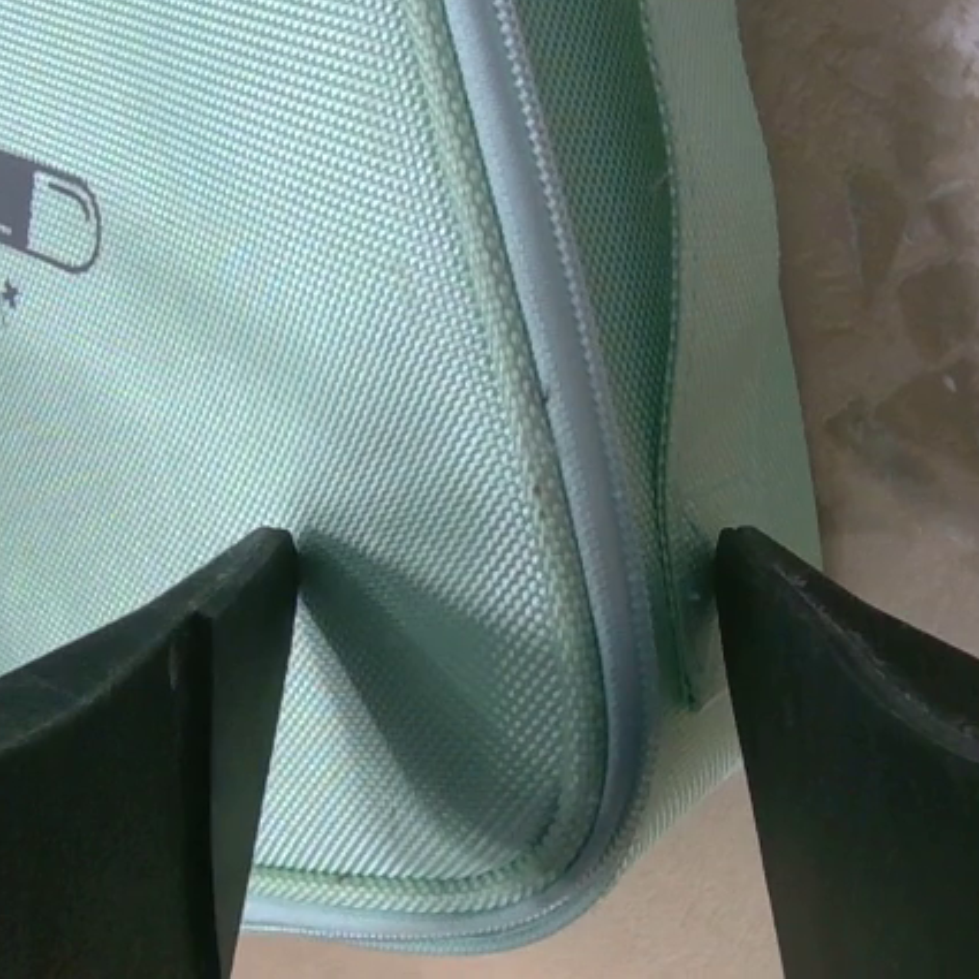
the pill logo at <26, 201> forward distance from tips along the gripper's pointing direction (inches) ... 2.3
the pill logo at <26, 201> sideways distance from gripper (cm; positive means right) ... -8.3
